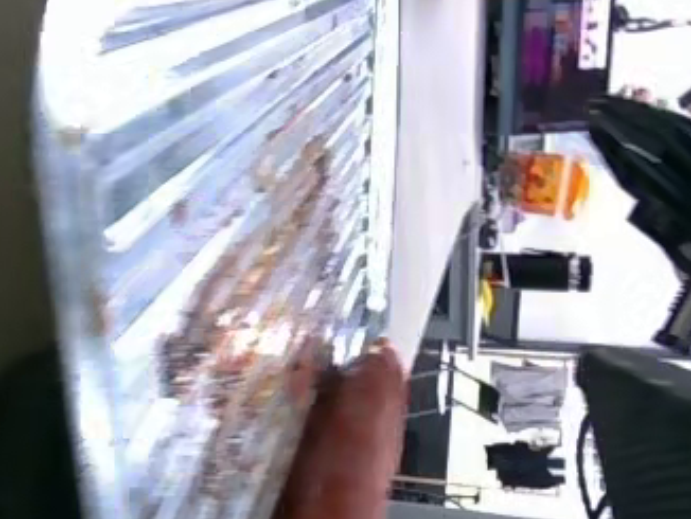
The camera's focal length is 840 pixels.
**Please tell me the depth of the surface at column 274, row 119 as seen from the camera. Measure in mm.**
Roughly 132 mm from the viewpoint.

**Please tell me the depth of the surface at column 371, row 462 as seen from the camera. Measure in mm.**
Roughly 162 mm from the viewpoint.

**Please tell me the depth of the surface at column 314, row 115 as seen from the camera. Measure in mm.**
Roughly 160 mm from the viewpoint.

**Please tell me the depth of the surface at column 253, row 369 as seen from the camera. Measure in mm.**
Roughly 131 mm from the viewpoint.

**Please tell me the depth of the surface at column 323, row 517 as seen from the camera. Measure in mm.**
Roughly 141 mm from the viewpoint.

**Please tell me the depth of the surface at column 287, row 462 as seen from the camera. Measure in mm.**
Roughly 152 mm from the viewpoint.

